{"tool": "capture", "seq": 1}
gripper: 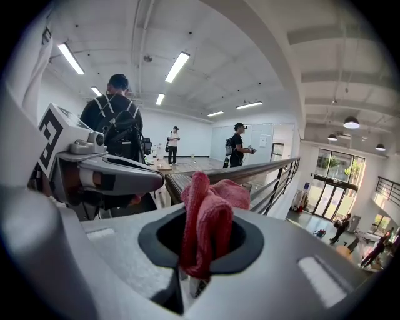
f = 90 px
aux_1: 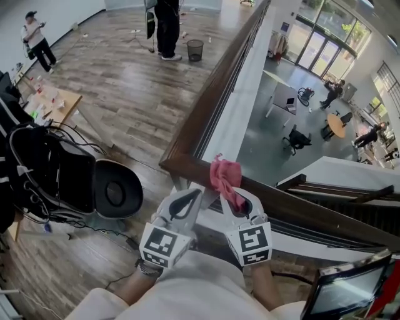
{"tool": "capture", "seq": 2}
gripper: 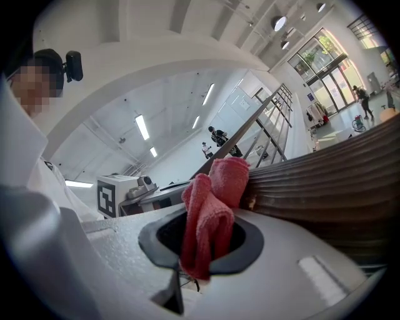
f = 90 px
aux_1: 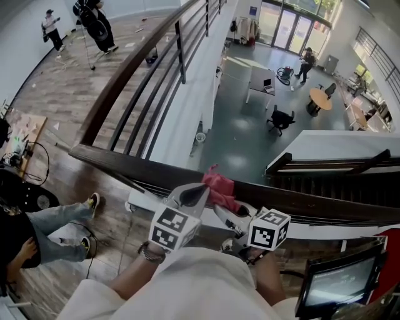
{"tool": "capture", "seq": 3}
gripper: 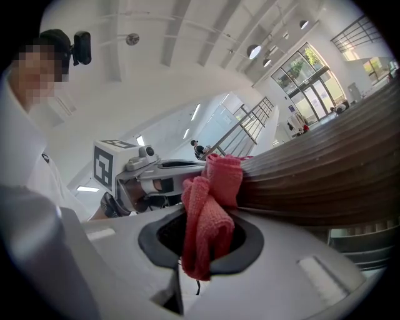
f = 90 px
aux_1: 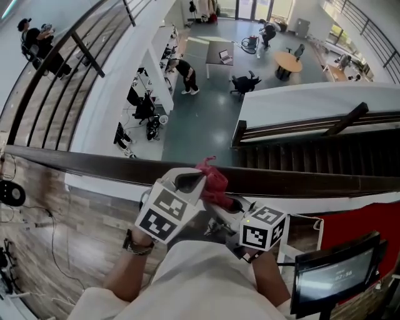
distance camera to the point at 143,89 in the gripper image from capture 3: 1.57 meters
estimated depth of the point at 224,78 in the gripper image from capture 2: 3.82 meters
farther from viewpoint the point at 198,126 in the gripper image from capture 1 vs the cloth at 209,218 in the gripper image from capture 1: the point at 198,126 in the gripper image from capture 1
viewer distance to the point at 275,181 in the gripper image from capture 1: 0.91 meters
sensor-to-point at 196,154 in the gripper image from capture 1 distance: 6.18 meters
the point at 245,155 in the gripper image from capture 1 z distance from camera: 4.61 meters
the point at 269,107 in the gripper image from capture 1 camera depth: 3.60 meters
